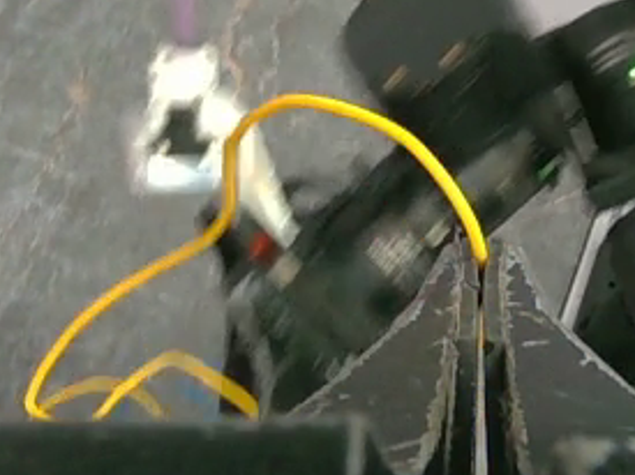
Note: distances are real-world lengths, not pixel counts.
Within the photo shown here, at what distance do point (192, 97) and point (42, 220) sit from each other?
27.3 cm

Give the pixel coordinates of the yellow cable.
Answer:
(326, 102)

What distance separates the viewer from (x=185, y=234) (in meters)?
0.609

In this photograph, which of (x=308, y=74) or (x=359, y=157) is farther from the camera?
(x=308, y=74)

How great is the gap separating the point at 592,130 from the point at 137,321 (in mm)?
317

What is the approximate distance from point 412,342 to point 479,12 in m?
0.232

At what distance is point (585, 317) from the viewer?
638 mm

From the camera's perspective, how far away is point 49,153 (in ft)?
2.041

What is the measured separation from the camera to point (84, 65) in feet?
2.202

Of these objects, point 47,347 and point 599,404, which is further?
point 47,347

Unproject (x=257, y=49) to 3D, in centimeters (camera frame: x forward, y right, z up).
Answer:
(71.8, -4.6, 14.7)

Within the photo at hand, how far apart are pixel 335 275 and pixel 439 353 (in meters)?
0.240

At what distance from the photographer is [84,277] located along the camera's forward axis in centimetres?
57.7

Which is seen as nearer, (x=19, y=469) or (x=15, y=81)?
(x=19, y=469)

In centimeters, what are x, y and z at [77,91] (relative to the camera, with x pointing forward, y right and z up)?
(65.6, -16.2, 10.2)

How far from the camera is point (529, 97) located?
329 mm

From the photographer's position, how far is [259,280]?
1.137 feet

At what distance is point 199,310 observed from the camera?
579 millimetres
